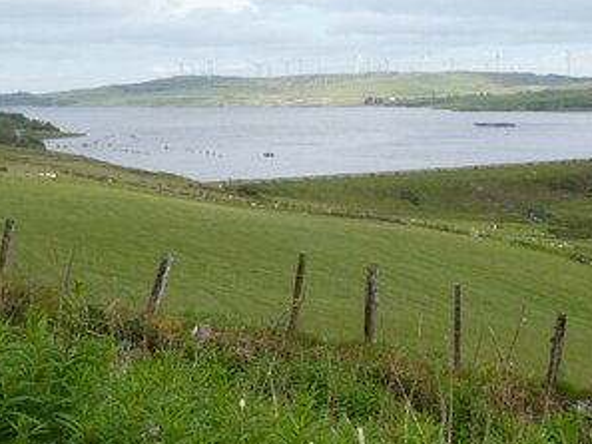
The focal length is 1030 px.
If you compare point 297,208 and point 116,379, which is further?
point 297,208

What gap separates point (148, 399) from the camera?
609 centimetres

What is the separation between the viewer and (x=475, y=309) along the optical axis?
3269 cm

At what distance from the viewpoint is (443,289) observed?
35.2 meters

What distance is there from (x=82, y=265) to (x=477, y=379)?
1606 cm

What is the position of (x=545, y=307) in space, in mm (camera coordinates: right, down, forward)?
(8783, 3020, 36015)

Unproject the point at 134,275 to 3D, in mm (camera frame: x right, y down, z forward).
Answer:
(-4581, 1543, 29632)

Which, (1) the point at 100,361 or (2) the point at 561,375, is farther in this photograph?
(2) the point at 561,375

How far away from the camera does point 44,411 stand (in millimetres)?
5861

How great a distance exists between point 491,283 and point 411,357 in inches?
713

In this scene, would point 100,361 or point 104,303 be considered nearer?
point 100,361

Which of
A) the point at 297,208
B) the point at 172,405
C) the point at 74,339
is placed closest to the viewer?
the point at 172,405

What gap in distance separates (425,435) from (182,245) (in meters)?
30.6

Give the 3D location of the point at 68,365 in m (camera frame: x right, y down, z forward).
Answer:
(-1.34, 0.85, 6.15)

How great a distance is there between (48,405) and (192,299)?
21325 mm

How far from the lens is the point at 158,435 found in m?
5.59

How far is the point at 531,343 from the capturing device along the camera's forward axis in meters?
28.5

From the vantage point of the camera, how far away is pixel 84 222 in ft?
126

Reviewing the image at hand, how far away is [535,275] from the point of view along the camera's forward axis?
41129mm

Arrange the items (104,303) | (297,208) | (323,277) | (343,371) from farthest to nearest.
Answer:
(297,208)
(323,277)
(104,303)
(343,371)

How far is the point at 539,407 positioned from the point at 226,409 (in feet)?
49.2

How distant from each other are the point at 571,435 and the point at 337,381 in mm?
10874

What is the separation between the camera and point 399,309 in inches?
1202
